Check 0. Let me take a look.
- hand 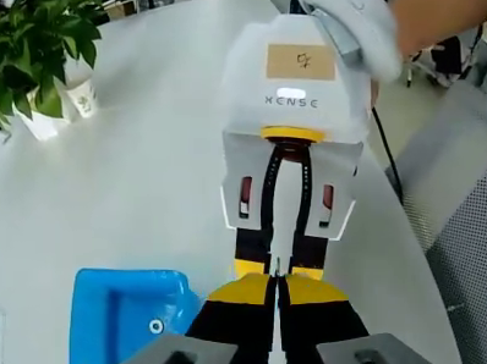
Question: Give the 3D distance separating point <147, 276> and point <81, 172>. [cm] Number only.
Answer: 27.1

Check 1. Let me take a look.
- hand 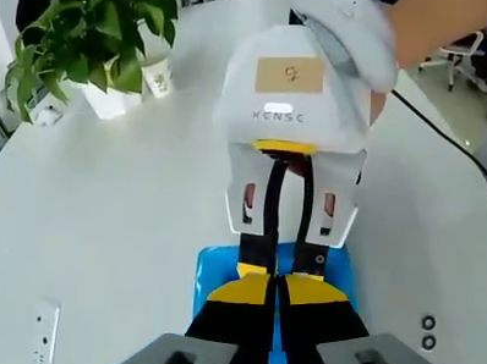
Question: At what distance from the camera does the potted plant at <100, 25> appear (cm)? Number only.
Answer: 27.8

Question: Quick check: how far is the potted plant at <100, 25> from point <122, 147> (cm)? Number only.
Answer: 21.2

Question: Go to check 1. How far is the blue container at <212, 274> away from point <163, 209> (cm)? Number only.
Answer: 13.2

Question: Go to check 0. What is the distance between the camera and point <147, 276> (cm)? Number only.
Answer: 20.7

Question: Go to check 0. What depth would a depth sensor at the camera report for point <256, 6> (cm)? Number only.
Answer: 94.1

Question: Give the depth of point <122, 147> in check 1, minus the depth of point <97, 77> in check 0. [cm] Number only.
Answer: -21.2

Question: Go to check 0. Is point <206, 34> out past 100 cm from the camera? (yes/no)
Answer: no

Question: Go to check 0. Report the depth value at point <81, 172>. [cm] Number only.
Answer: 37.6

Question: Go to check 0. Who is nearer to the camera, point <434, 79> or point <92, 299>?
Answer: point <92, 299>

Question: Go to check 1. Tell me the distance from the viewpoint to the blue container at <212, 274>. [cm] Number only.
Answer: 21.6

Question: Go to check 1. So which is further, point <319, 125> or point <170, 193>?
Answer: point <170, 193>

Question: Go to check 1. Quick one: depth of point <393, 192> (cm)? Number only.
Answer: 26.8

